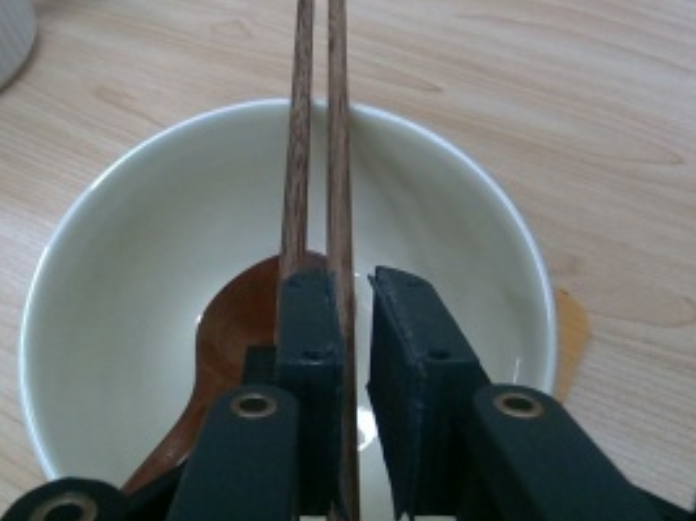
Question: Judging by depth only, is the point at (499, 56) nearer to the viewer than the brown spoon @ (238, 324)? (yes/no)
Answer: No.

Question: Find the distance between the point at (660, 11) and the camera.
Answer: 27.0cm.

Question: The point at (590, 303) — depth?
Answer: 20.3cm.

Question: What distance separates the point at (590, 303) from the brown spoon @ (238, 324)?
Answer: 12.4cm.

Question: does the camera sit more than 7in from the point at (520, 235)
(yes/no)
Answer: No.

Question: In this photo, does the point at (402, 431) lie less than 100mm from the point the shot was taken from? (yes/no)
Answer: Yes.

